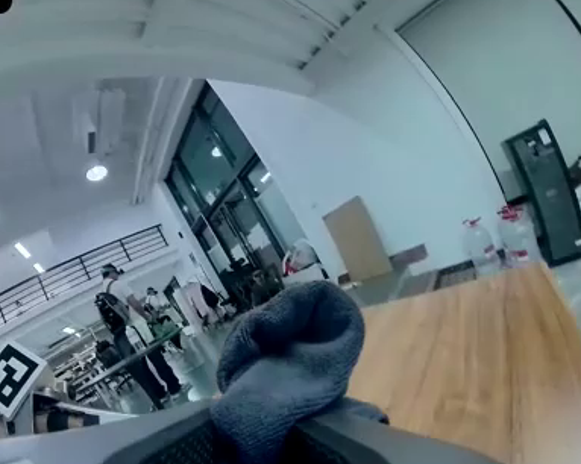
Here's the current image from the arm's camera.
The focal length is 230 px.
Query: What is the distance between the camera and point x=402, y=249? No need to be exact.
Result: About 280 cm.
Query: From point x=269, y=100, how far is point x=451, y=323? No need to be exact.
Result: About 373 cm.
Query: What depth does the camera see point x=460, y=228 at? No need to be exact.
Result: About 234 cm.
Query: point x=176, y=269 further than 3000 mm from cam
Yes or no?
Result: Yes.
